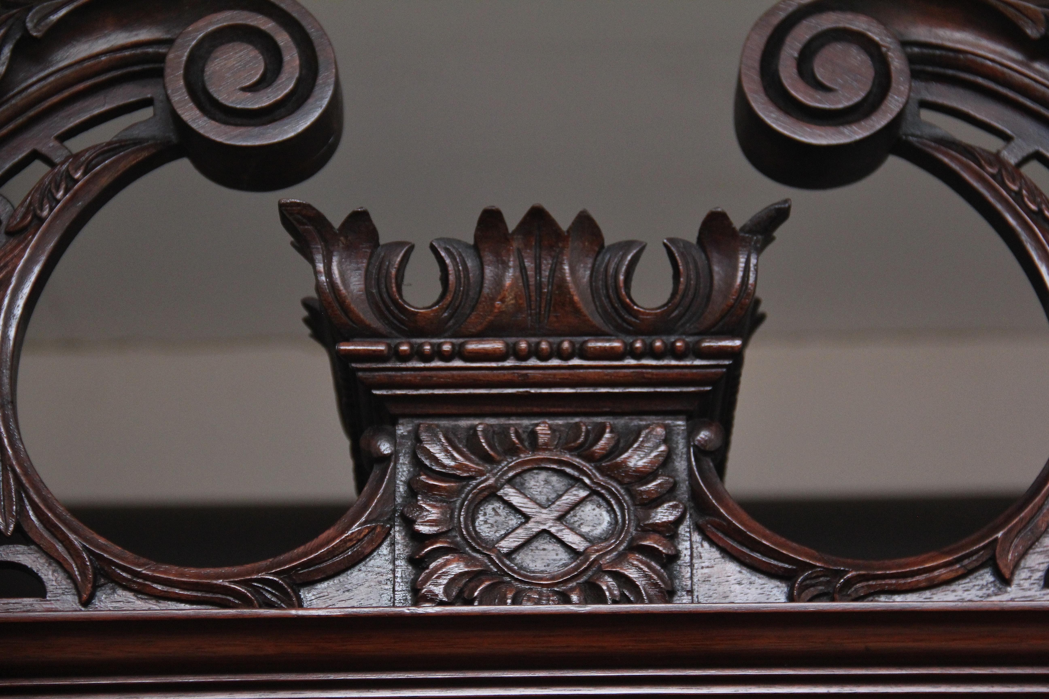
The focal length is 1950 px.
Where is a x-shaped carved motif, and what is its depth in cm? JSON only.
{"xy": [543, 518], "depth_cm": 69.8}
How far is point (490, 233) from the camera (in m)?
0.715
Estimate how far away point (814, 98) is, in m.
0.728
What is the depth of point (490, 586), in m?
0.688
